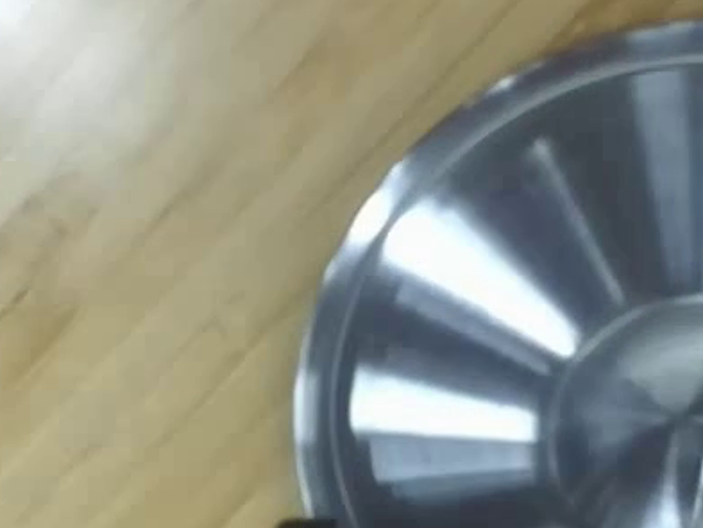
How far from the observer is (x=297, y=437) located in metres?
0.20

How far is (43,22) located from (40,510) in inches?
2.93

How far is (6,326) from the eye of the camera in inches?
7.83

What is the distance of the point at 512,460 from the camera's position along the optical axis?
19.6cm

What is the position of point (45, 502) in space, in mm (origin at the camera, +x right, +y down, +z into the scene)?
(-48, 37, 207)

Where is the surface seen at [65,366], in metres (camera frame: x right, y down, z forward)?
(-0.042, 0.016, 0.200)

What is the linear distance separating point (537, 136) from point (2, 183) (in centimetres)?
7.6

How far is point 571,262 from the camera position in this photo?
0.612 feet

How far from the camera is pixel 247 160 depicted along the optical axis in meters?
0.19

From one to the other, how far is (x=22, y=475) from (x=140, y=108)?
6.1cm

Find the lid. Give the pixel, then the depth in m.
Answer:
(693, 407), 0.191 m

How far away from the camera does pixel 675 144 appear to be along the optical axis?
0.18 meters

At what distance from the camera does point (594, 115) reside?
0.18 meters

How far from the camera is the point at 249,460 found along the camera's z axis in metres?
0.20
